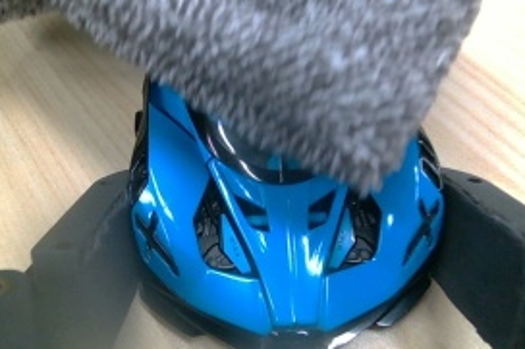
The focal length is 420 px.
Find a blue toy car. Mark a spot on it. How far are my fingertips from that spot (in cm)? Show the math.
Where the fingertips would meet: pixel (279, 195), depth ≈ 11.2 cm
Blue toy car: pixel (284, 259), depth ≈ 7.3 cm
Ahead = object depth - fingertip depth = 7.3 - 11.2 = -3.9 cm
Right of the fingertips ≈ -0.2 cm
Down from the fingertips ≈ 0.9 cm
Distance = √(ahead² + right² + down²) = √((-3.9)² + (-0.2)² + 0.9²) = 4.0 cm
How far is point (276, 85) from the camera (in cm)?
7.7
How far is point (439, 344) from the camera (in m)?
0.10
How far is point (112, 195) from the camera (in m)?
0.08
